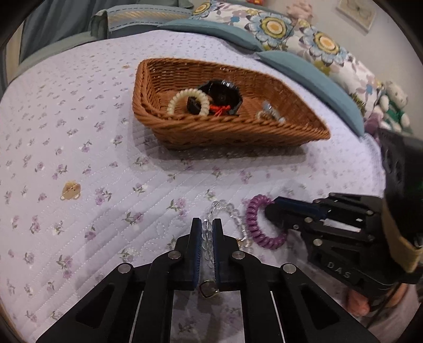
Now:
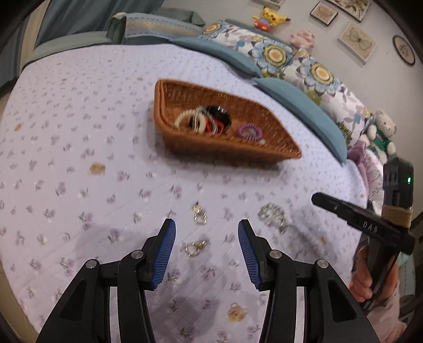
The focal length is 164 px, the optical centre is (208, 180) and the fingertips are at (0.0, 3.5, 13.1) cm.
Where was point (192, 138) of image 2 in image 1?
[192, 126]
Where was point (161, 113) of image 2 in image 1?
[143, 98]
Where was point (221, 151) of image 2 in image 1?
[234, 139]
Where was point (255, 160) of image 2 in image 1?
[277, 144]
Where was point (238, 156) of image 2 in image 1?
[255, 143]
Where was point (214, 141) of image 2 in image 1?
[224, 125]
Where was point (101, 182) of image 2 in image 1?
[77, 210]
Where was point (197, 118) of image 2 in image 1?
[196, 99]
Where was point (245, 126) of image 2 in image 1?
[258, 104]
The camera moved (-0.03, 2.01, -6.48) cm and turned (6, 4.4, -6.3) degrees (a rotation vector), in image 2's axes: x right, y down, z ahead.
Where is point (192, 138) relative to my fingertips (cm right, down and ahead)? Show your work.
In image 1: (192, 126)
Lens distortion: small
Corrected for the turn = (192, 126) rotated by (-6, -4.4, 6.3) degrees = (185, 142)
Disparity in x = 185 - 192 = -7 px, too small to triangulate
Estimated depth ≈ 19.0 cm
Right of the camera = (x - centre x) * depth / focal length = (192 - 208) * 19.0 / 164 = -1.9 cm
Down from the camera = (y - centre y) * depth / focal length = (138 - 180) * 19.0 / 164 = -4.9 cm
From the fingertips = (right, down, depth) - fingertips = (-1.9, -4.9, 19.0) - (0.0, 3.5, 13.1) = (-1.9, -8.4, 5.9) cm
Between the fingers? no
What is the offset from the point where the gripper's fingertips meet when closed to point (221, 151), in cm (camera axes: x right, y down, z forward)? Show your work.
In image 1: (234, 139)
Lens distortion: small
Corrected for the turn = (234, 139) rotated by (-6, -4.4, 6.3) degrees = (224, 159)
Disparity in y = 159 - 151 = 8 px, too small to triangulate
Estimated depth ≈ 24.8 cm
Right of the camera ≈ 2.1 cm
Down from the camera ≈ -4.5 cm
From the fingertips = (right, down, depth) - fingertips = (2.1, -4.5, 24.8) - (0.0, 3.5, 13.1) = (2.1, -8.0, 11.7) cm
Between the fingers? no
